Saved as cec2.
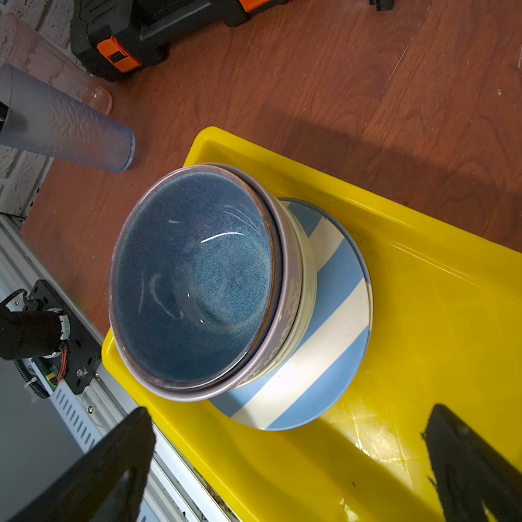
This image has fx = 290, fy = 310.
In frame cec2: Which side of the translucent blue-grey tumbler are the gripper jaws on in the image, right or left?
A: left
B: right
B

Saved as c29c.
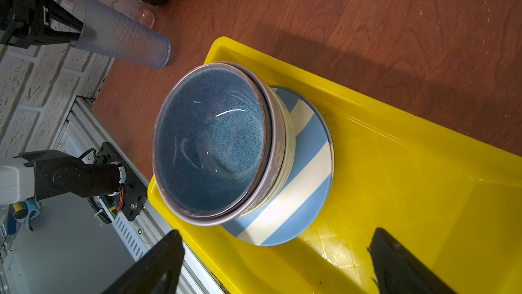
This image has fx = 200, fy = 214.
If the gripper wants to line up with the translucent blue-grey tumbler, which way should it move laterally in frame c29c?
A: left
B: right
A

